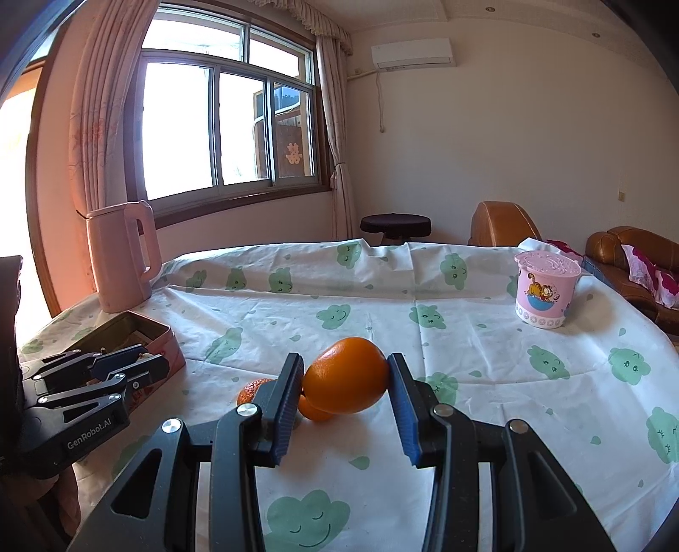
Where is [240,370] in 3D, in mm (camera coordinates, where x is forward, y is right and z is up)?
(252, -107, -82)

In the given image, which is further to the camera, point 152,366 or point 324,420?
point 324,420

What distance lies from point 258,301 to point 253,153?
5.463ft

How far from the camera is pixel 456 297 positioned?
1.215 ft

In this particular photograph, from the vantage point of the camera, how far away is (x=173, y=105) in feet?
3.13

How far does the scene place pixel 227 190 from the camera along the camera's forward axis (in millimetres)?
1439

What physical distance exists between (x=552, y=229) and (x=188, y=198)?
2.84 m

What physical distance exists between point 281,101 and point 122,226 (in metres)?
1.98

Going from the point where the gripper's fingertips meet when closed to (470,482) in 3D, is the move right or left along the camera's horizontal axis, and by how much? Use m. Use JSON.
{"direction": "right", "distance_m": 0.029}

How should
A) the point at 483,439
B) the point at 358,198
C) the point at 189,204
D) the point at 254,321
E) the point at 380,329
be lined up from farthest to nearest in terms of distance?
the point at 358,198, the point at 189,204, the point at 254,321, the point at 380,329, the point at 483,439

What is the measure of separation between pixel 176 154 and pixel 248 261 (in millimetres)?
1216

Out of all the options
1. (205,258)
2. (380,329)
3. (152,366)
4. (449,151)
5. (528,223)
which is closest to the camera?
(152,366)

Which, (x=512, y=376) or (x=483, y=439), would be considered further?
(x=512, y=376)

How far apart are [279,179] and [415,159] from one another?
4.153ft

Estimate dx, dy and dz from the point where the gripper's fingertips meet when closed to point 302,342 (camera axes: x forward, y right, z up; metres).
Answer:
(0.166, -0.047, -0.022)

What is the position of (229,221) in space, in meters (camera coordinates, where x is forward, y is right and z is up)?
(1.444, -0.688, 0.431)

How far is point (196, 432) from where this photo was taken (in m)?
0.07

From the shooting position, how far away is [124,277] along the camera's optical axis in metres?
0.39

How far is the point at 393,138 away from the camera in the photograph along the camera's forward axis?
2.15 metres

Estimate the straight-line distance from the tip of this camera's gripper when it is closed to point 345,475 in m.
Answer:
0.09

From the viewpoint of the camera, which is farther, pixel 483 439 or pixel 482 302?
pixel 482 302

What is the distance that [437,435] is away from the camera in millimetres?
66

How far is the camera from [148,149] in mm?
918

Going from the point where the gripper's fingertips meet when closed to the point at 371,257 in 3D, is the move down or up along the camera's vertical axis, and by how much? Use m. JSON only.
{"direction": "up", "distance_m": 0.093}

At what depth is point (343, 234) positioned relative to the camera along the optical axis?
2400mm

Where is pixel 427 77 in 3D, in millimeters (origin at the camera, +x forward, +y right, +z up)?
(1725, 803, 2012)

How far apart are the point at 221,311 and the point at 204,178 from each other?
4.404 ft
